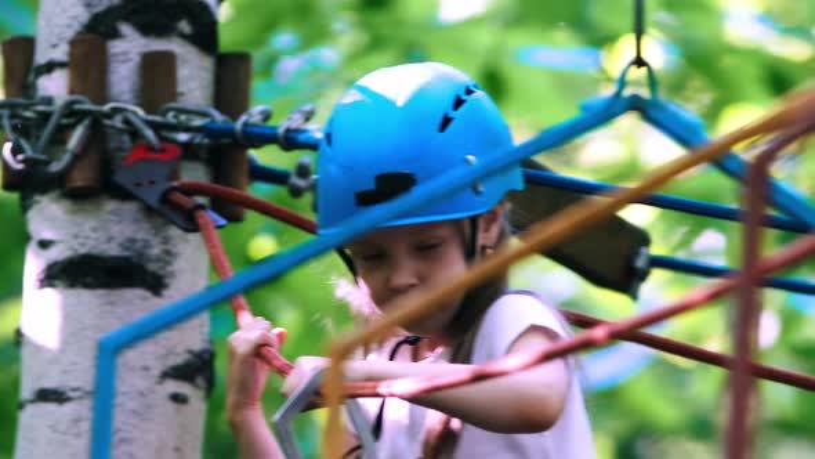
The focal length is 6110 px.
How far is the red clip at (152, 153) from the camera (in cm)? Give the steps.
Endpoints: (124, 158), (181, 152)
True size ≈ 7.0 cm
Apparent size = sqrt((181 - 124)^2 + (158 - 152)^2) = 57 px
Distance from the camera = focal length * true size / apparent size = 6110 * 7.0 / 57 = 750.4 cm
